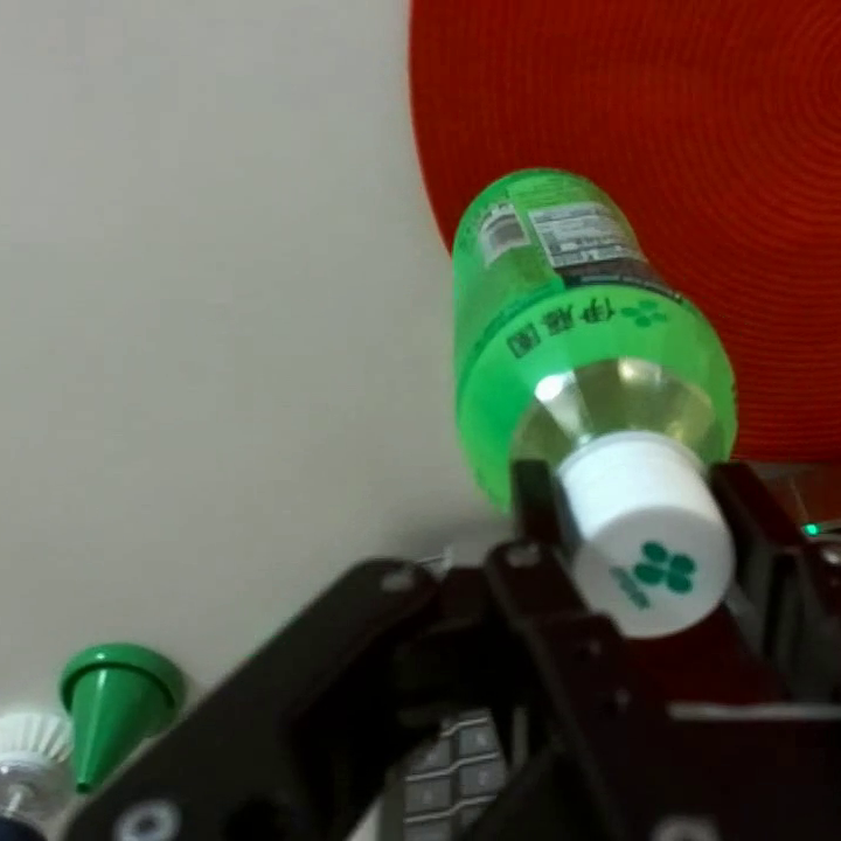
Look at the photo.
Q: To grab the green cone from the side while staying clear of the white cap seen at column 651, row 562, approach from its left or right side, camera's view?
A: left
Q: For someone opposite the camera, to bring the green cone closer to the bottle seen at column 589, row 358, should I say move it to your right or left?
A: left
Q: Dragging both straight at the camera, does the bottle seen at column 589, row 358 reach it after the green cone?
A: no
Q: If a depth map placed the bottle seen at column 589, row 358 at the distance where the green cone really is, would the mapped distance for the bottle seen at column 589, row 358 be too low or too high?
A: too high
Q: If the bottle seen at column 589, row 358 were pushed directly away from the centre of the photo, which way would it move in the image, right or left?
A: right
